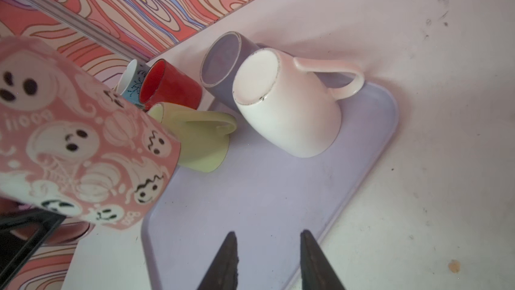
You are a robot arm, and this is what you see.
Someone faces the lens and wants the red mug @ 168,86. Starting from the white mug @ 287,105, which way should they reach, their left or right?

Right

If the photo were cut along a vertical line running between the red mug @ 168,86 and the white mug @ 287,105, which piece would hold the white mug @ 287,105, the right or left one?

Right

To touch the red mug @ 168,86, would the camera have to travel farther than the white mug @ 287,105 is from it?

Yes

